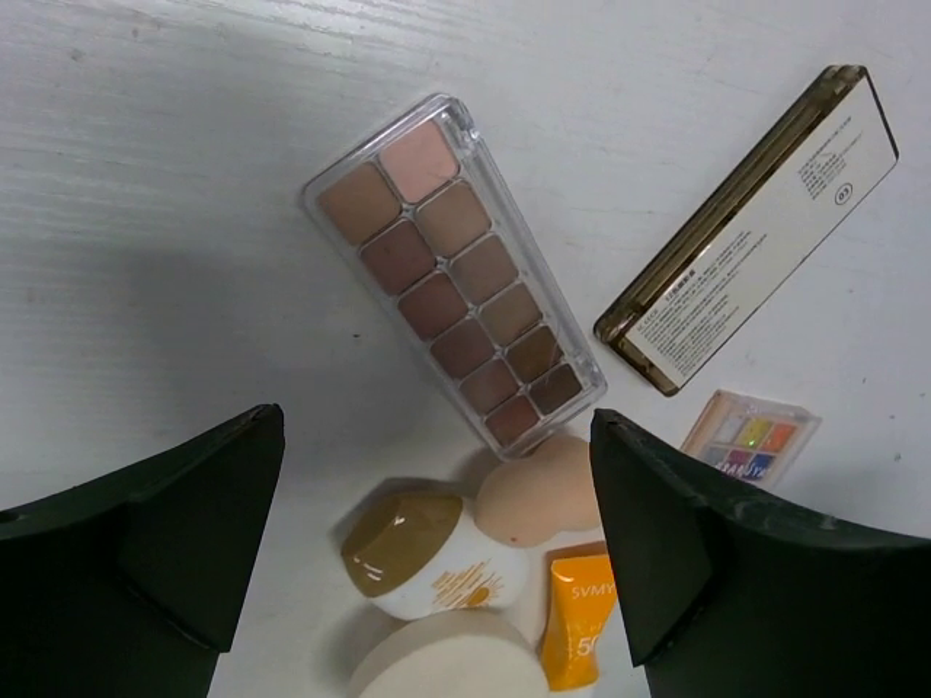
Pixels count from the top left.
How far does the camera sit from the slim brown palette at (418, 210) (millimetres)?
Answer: ~175 mm.
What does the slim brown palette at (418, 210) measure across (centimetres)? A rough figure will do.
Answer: ~5 cm.
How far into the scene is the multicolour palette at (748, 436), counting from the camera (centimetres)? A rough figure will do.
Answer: ~28 cm.
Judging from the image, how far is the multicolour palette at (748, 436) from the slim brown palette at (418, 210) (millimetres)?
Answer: ~208 mm.
